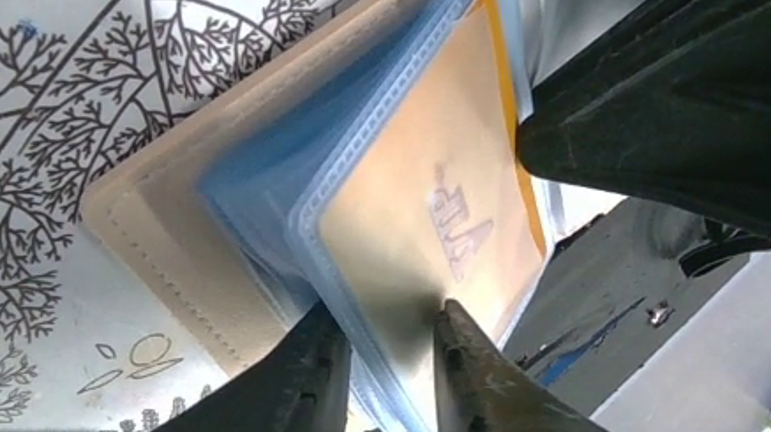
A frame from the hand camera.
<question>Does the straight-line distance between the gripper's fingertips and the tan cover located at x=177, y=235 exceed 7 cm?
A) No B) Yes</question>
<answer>A</answer>
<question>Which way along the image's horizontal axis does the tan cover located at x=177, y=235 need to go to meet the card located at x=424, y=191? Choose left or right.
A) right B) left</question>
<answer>A</answer>
